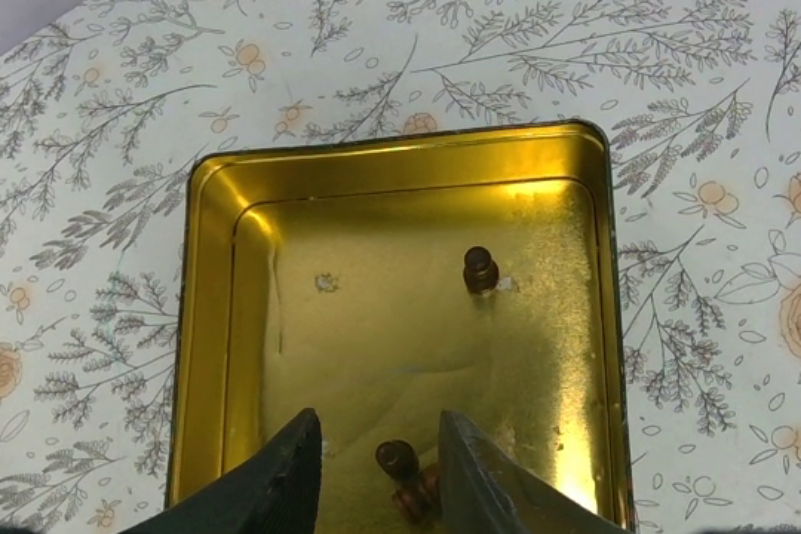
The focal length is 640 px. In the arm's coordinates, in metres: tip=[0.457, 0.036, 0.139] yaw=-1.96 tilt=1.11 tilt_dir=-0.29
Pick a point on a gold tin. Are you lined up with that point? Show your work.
Gold tin: pixel (337, 325)
Spot straight below the gripper: (447, 459)
Error right in the image: about -0.048 m
Error up in the image: about 0.061 m
Image right, in the arm's axes = (cos(yaw), sin(yaw)) = (cos(-1.96), sin(-1.96)) = (-0.379, -0.925)
Image up, in the arm's axes = (-sin(yaw), cos(yaw)) = (0.925, -0.379)
Move = error right * image right + error up * image up = -0.048 * (-0.379, -0.925) + 0.061 * (0.925, -0.379) = (0.075, 0.021) m
Goal = tip + move = (0.457, 0.036) + (0.075, 0.021) = (0.532, 0.057) m
Distance to move = sqrt(0.075^2 + 0.021^2) = 0.078 m
Lined up (within 0.02 m)? 0.078 >= 0.02, so no
